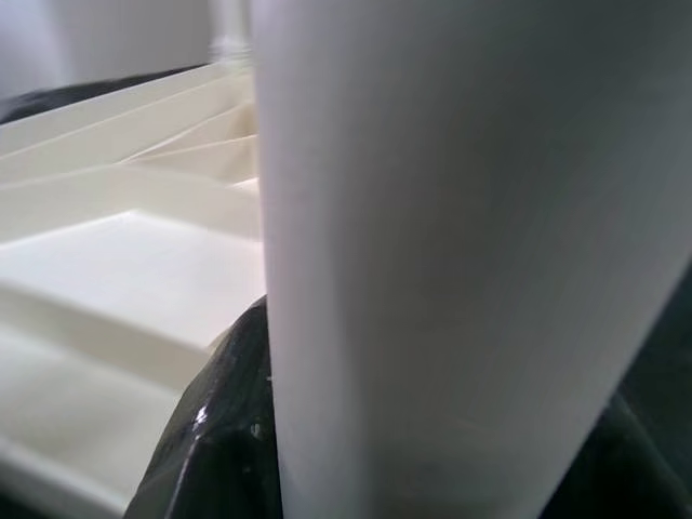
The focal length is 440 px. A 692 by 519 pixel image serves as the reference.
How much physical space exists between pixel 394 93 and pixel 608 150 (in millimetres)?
23

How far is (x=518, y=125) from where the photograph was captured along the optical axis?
4.5 cm

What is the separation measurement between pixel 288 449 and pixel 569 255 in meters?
0.04

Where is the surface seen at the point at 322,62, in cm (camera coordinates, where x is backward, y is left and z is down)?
(-4.8, 0.3, -2.1)

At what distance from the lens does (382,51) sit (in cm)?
4.5

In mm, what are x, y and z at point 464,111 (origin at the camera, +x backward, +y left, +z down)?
(-45, -12, -15)

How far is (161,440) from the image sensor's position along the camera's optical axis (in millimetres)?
61

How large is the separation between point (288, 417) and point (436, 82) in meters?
0.04

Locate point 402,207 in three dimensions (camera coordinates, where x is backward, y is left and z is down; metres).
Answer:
(-0.050, -0.006, -0.005)

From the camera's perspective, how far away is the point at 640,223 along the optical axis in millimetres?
50

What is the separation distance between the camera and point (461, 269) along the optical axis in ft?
0.17

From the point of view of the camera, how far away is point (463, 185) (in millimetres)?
47

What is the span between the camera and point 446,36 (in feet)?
0.14

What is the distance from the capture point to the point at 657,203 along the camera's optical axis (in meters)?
0.05

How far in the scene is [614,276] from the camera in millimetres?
53

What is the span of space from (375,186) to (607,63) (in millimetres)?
26

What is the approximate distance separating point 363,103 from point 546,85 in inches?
0.73

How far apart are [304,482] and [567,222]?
0.152 ft
